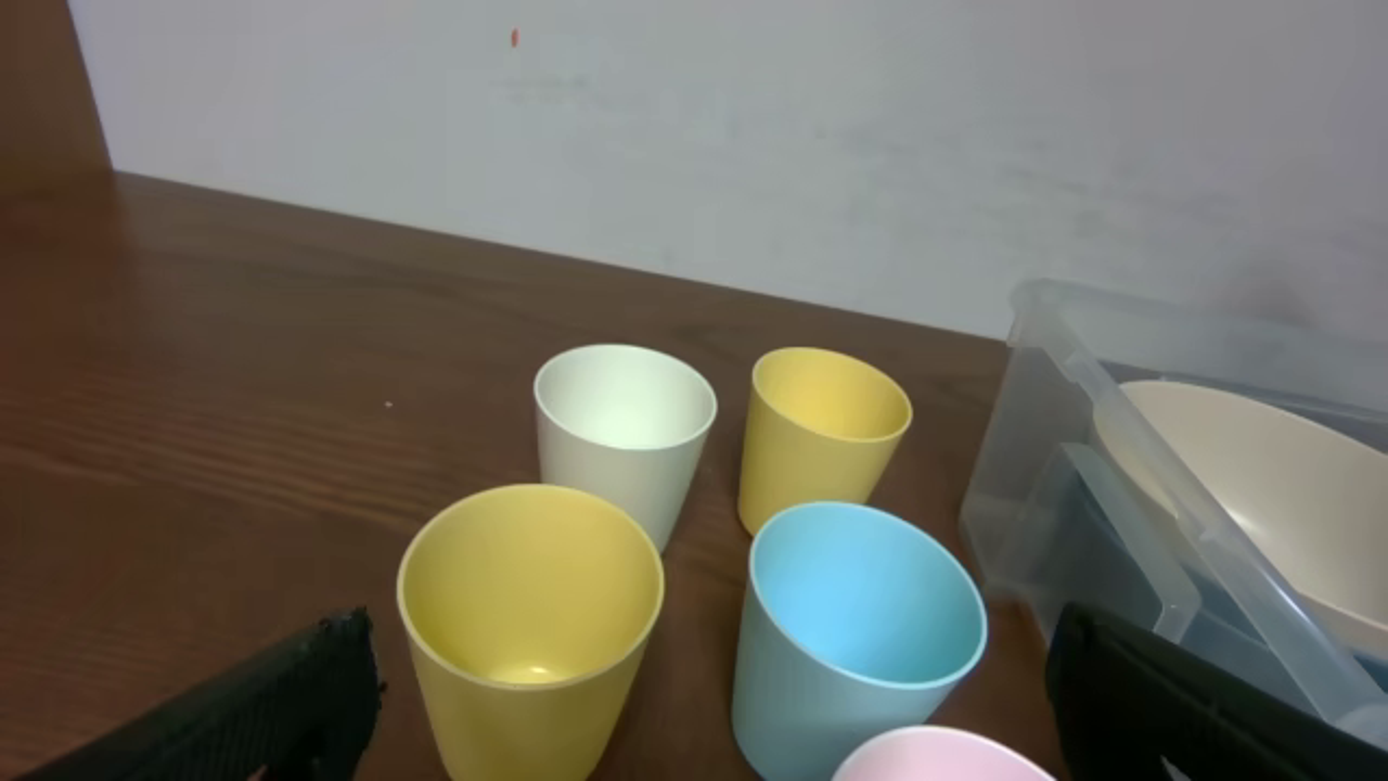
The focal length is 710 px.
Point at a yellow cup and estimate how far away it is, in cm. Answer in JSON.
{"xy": [831, 408], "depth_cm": 35.8}
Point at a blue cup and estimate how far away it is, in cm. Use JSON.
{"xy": [864, 619], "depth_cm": 27.1}
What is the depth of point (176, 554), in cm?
29.0
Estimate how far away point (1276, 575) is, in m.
0.175
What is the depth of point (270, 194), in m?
0.599
